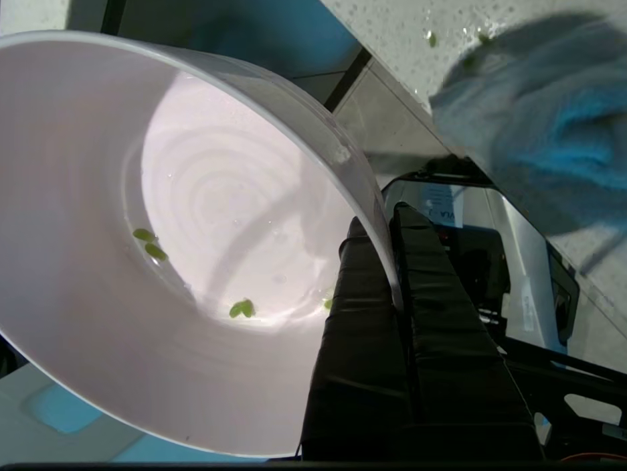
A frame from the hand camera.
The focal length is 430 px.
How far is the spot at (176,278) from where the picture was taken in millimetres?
About 172 millimeters.
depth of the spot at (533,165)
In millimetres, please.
About 238 millimeters.
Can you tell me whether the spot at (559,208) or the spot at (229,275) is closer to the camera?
The spot at (229,275).
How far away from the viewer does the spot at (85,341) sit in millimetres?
About 153 millimeters.
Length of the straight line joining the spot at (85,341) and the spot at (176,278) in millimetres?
About 36 millimeters.
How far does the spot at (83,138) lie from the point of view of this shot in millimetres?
About 141 millimeters.
